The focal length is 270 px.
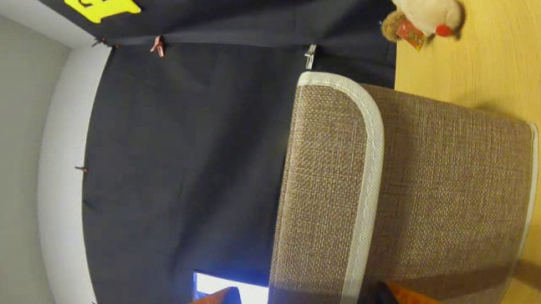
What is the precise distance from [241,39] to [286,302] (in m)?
1.118

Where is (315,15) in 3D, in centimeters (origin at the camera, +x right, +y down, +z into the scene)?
(13.4, -54.4, 82.8)

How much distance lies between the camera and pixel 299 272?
0.117m

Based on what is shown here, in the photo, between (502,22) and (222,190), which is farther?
(222,190)

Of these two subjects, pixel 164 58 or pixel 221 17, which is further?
pixel 164 58

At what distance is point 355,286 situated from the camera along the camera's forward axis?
113 mm

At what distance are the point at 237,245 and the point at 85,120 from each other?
1.159 m

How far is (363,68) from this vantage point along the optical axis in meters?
0.916

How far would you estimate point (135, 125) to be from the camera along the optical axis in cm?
118.0

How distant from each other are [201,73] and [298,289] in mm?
1131

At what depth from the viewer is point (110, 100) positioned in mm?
1252

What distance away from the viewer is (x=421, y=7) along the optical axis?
0.836 ft

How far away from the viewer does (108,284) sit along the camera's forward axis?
1160mm

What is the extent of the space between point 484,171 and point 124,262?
1473 millimetres

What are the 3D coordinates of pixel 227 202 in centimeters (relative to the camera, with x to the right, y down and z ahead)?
(-16.9, 21.7, 102.0)

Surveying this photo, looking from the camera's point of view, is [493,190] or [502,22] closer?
[493,190]

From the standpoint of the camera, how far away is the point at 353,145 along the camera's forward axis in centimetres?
11.8
